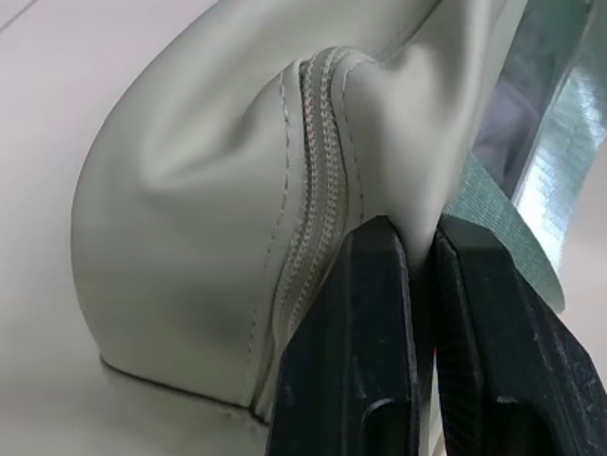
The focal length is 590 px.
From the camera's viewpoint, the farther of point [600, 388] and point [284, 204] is point [284, 204].
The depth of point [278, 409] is 0.063m.
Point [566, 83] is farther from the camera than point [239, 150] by 0.075m.
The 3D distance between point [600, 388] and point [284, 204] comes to 0.060m.
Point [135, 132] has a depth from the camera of 0.112m.
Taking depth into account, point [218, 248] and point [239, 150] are 0.018m apart.
